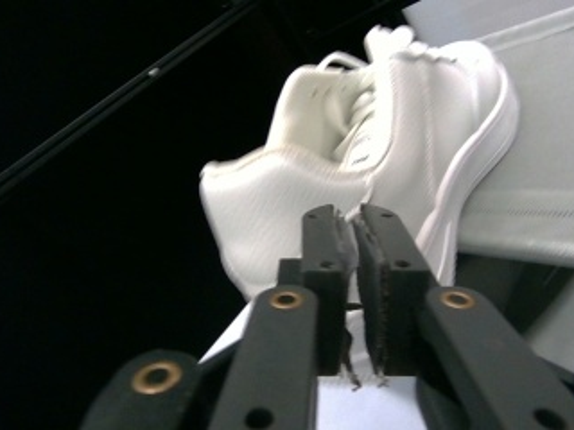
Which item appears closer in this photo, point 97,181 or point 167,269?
point 97,181

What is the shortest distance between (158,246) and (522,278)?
1048 millimetres

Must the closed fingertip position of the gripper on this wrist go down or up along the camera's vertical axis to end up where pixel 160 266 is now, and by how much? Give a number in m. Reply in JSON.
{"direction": "down", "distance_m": 0.147}

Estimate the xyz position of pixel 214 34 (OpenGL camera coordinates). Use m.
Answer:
(-0.219, 0.551, -1.203)

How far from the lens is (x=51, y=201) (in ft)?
3.390

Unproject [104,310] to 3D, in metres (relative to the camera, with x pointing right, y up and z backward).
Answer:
(-0.509, -0.270, -1.129)

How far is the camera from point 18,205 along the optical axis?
0.998m

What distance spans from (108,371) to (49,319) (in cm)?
22.4

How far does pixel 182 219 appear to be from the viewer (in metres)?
1.216

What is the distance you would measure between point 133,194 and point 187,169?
0.171m

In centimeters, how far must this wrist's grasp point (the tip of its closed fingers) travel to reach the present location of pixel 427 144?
9.7

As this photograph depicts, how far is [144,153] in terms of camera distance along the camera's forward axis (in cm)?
114.0

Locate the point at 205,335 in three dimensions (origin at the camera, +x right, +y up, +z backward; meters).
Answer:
(-0.261, -0.392, -1.282)

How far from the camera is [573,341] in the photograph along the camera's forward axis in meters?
0.295

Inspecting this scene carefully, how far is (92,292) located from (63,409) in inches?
12.57

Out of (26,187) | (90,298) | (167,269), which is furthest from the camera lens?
(167,269)

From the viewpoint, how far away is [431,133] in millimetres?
184

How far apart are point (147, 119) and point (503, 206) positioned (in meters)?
1.097

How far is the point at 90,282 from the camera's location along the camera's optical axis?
1.105m

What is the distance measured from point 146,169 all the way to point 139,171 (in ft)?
0.066

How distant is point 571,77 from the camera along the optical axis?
0.246 m

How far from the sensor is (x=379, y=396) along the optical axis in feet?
1.212

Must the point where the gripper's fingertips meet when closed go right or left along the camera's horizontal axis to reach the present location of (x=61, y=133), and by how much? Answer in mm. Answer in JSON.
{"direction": "left", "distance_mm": 585}

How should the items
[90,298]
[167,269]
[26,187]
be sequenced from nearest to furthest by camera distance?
[26,187]
[90,298]
[167,269]

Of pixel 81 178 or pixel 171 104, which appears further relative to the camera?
pixel 171 104

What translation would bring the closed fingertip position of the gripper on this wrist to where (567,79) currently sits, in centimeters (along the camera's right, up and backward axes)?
(17.1, 9.7, -13.4)

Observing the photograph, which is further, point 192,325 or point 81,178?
point 192,325
